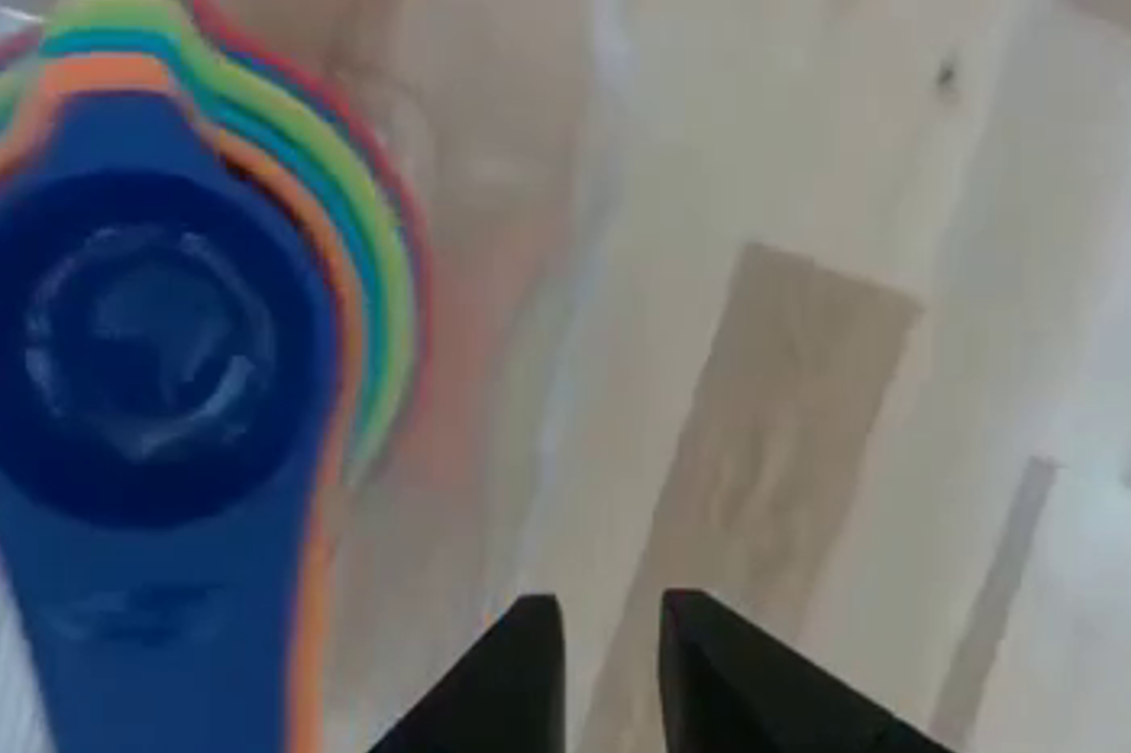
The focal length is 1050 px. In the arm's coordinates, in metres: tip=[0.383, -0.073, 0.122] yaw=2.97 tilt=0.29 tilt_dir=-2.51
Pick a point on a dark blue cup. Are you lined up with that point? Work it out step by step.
Dark blue cup: at (130, 350)
Where the gripper would land: (444, 466)
Offset right in the picture ≈ -0.055 m
Offset up in the picture ≈ 0.028 m
Picture right, in the arm's axes = (cos(yaw), sin(yaw)) = (cos(2.97), sin(2.97)) = (-0.985, 0.171)
Picture up, in the arm's axes = (-sin(yaw), cos(yaw)) = (-0.171, -0.985)
Move = offset right * picture right + offset up * picture up = -0.055 * (-0.985, 0.171) + 0.028 * (-0.171, -0.985) = (0.049, -0.037) m
Target = tip + move = (0.383, -0.073) + (0.049, -0.037) = (0.432, -0.110) m
Length of the move = sqrt(0.049^2 + (-0.037)^2) = 0.061 m
Lined up (within 0.02 m)? 0.061 >= 0.02, so no
